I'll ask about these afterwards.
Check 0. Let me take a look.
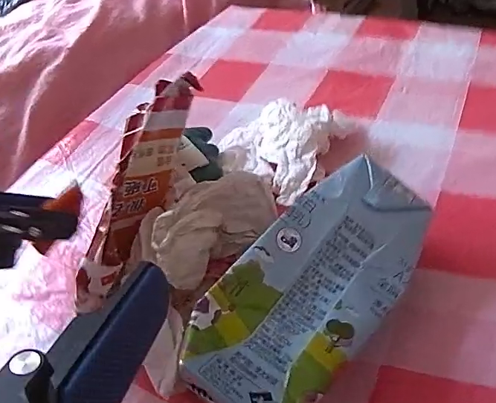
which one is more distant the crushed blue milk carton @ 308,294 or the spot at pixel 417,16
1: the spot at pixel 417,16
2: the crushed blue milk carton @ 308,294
1
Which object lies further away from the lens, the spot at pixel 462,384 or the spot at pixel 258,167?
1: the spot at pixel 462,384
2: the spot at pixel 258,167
2
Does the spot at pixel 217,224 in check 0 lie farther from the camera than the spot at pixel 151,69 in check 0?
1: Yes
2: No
2
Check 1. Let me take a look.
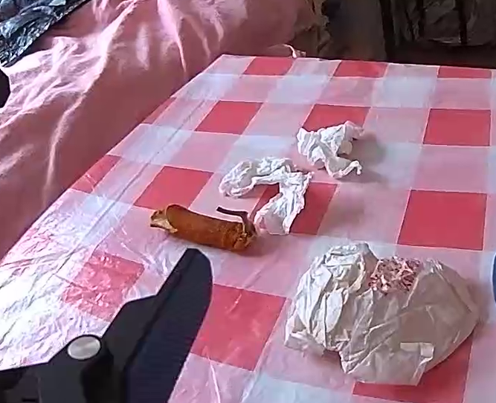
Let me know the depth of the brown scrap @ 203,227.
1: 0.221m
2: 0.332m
2
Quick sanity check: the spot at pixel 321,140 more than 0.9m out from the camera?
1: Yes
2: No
2
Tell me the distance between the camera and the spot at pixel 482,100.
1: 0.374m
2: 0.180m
1
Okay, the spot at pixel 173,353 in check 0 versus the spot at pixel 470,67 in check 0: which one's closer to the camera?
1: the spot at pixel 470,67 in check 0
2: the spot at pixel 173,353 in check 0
2
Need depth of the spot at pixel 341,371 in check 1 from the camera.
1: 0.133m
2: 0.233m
2
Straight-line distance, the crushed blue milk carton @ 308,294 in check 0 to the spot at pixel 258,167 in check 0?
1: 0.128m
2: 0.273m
1
